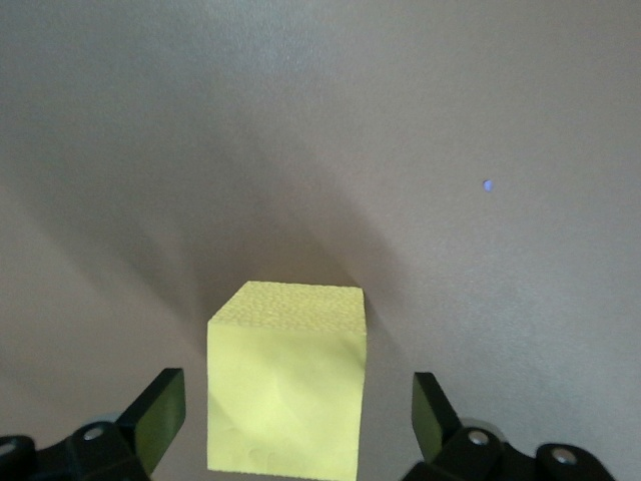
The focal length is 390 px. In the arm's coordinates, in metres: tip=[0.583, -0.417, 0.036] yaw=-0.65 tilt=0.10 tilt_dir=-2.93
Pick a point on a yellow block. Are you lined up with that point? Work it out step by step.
Yellow block: at (287, 386)
Where the gripper would land: (299, 391)
Error right in the image ≈ -0.001 m
Error up in the image ≈ 0.013 m
Image right, in the arm's axes = (cos(yaw), sin(yaw)) = (cos(-0.65), sin(-0.65)) = (0.796, -0.605)
Image up, in the arm's axes = (-sin(yaw), cos(yaw)) = (0.605, 0.796)
Move = error right · image right + error up · image up = -0.001 · (0.796, -0.605) + 0.013 · (0.605, 0.796) = (0.007, 0.011) m
Goal = tip + move = (0.583, -0.417) + (0.007, 0.011) = (0.590, -0.406) m
Length of the move = √(0.007² + 0.011²) = 0.013 m
Lined up (within 0.02 m)? 0.013 < 0.02, so yes
